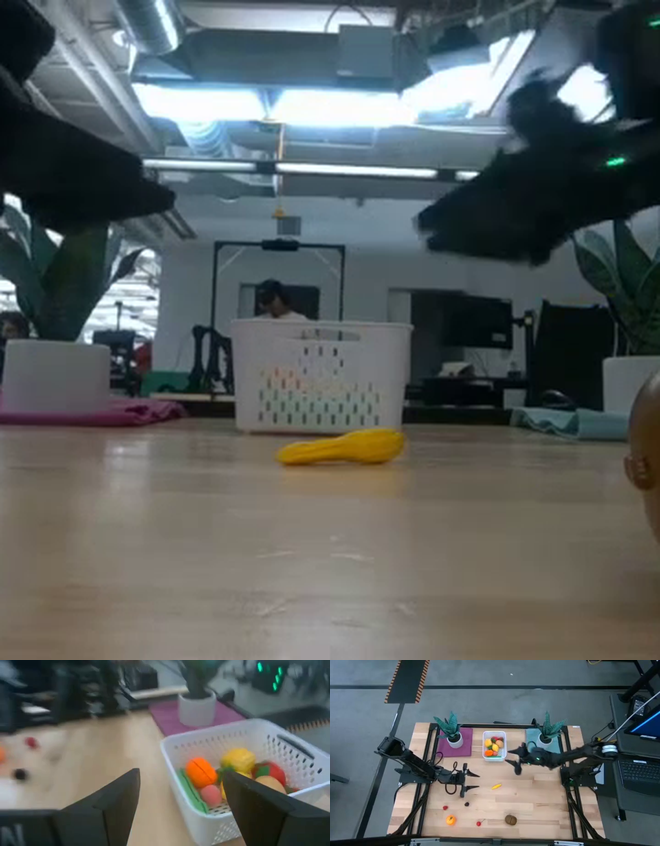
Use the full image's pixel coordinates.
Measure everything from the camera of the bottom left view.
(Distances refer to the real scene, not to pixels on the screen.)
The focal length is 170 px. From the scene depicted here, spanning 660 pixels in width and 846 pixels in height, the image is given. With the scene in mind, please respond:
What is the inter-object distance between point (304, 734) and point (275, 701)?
1.007m

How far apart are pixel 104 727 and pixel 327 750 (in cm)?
214.1

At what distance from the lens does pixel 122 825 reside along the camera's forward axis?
79 millimetres

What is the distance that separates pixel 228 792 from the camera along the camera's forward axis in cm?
9.7

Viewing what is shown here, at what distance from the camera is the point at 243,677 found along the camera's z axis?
3.490 metres

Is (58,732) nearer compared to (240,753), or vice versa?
(240,753)

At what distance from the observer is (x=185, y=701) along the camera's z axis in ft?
1.402

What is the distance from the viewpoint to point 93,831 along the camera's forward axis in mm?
52

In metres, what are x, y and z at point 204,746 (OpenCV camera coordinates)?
(0.072, -0.008, 0.295)

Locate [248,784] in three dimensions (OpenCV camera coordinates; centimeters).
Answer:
(4.2, 1.6, 8.3)

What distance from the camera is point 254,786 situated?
8.1 centimetres

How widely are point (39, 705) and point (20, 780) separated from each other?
0.562ft

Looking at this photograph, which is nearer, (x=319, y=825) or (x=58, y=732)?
(x=319, y=825)

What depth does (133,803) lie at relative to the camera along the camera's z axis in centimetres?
9.9

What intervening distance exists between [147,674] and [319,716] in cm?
235.3

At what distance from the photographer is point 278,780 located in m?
0.250

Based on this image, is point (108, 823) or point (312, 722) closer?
point (108, 823)
